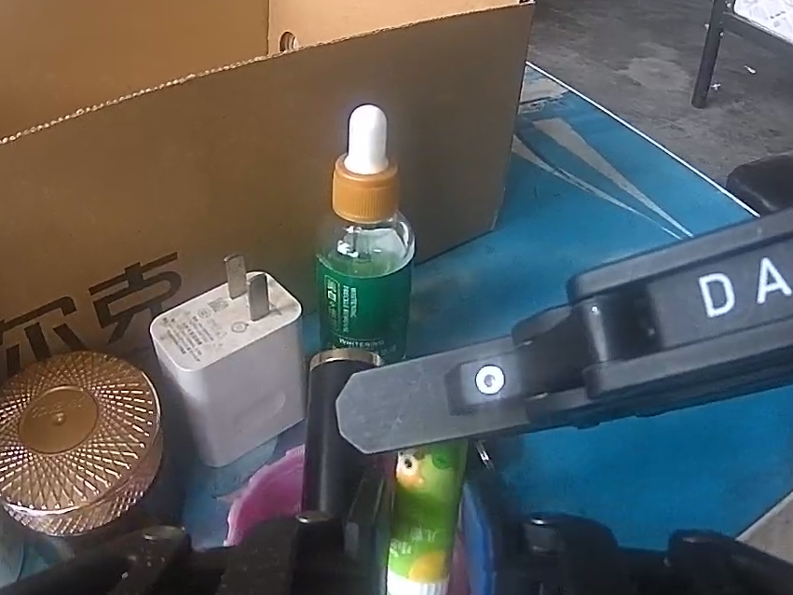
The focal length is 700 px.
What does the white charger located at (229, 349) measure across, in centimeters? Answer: Approx. 4.2 cm.
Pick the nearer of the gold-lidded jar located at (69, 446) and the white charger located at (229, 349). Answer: The gold-lidded jar.
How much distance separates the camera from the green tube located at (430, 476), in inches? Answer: Approx. 5.3 in.
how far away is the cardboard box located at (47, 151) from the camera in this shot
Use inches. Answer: Approx. 6.3 in.
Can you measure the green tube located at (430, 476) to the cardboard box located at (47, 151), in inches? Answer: Approx. 5.0 in.
